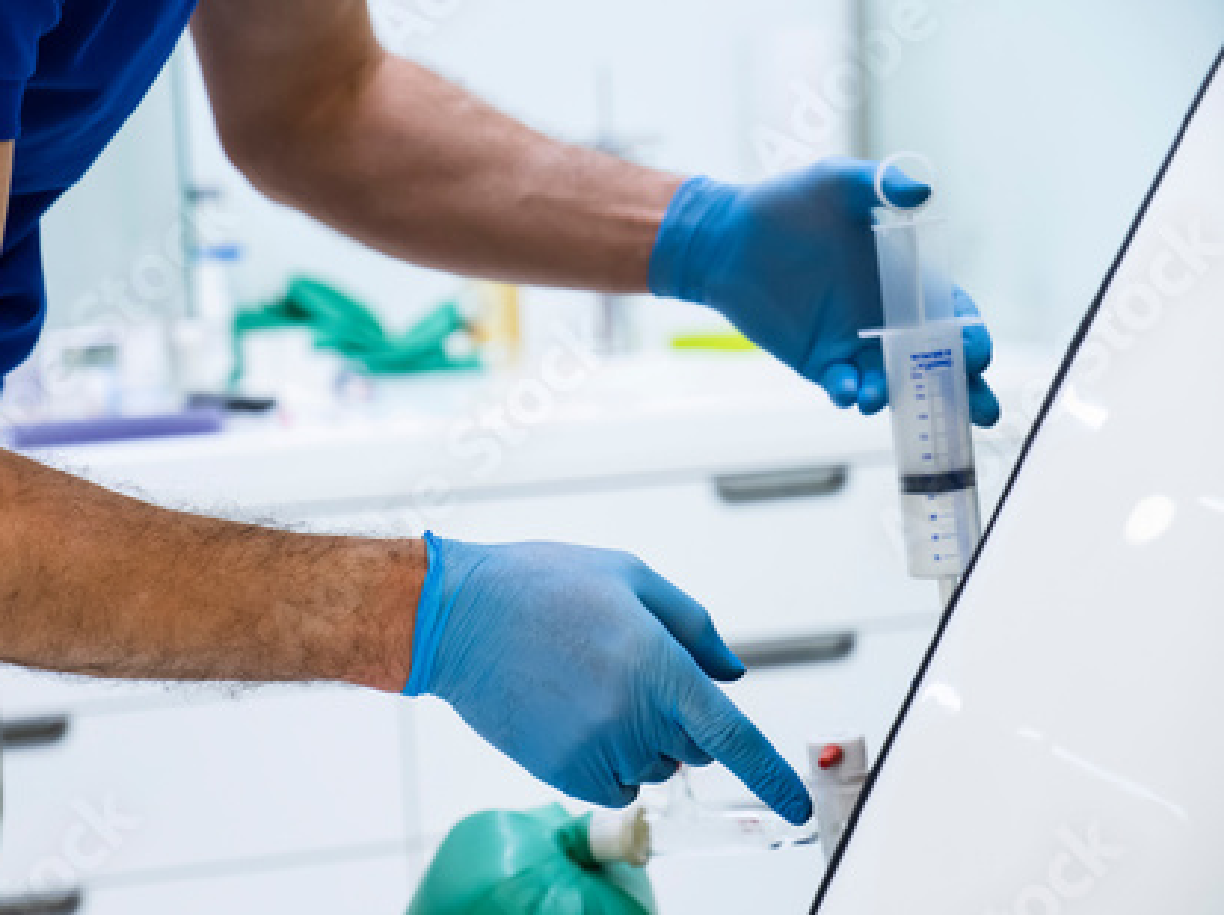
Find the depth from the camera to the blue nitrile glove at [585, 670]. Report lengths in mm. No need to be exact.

1097 millimetres

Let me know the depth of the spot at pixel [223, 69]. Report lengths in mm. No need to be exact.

1506 millimetres

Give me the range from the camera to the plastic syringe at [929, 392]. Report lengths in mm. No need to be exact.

1175 millimetres

